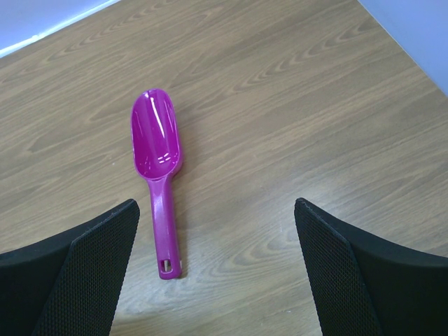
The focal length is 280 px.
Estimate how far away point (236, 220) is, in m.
0.325
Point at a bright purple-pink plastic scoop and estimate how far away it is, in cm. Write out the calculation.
Location: (157, 150)
Edges: (145, 92), (180, 274)
Size in pixels = √((180 − 145)² + (274 − 92)²) = 185 px
Actual size ≈ 22.2 cm
Depth = focal length × actual size ÷ size in pixels = 280 × 22.2 ÷ 185 = 33.6 cm
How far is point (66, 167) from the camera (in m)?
0.399
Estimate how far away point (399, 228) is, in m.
0.289
